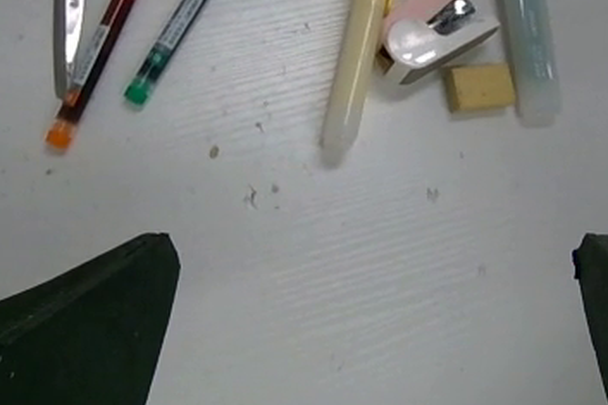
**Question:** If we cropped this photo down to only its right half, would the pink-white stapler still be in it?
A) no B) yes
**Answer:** B) yes

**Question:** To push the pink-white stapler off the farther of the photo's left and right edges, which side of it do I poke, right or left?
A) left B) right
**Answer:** B) right

